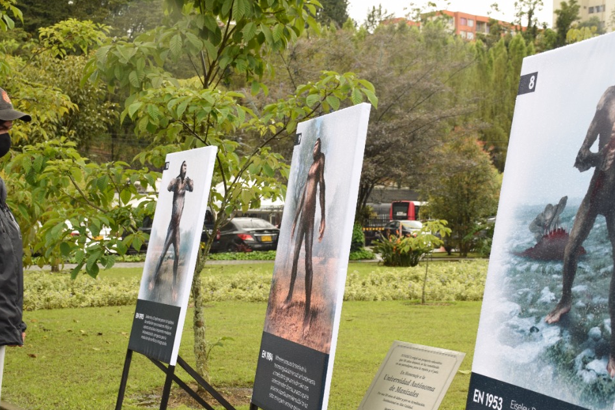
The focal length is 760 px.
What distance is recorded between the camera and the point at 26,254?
933cm

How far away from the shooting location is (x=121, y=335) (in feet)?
34.9

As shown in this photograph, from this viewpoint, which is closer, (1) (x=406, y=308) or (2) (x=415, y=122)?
(1) (x=406, y=308)

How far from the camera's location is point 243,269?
2062 centimetres

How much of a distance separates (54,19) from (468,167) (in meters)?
23.5

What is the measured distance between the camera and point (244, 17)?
21.6ft

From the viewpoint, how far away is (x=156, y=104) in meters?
6.14

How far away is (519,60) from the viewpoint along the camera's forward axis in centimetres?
5205

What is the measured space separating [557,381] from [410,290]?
13536mm

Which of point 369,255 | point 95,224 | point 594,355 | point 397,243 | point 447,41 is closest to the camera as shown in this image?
point 594,355

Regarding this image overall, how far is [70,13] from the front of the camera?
4053cm

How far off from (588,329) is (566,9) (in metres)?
71.9

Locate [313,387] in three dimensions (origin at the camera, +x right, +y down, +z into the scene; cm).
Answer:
(3, 80, 333)

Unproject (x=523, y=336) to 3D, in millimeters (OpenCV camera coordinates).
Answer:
(672, 411, 2358)

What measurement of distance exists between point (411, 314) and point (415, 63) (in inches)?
767

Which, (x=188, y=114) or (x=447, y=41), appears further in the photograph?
(x=447, y=41)

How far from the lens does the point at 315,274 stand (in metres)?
3.57

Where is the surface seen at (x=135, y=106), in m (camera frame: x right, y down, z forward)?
(-1.29, -0.74, 5.79)

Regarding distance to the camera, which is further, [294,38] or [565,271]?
[294,38]

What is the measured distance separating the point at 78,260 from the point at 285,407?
2973 mm

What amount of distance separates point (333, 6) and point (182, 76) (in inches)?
1036

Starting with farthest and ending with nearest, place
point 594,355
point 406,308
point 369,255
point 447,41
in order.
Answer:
point 447,41, point 369,255, point 406,308, point 594,355

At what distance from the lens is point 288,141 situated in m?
26.9
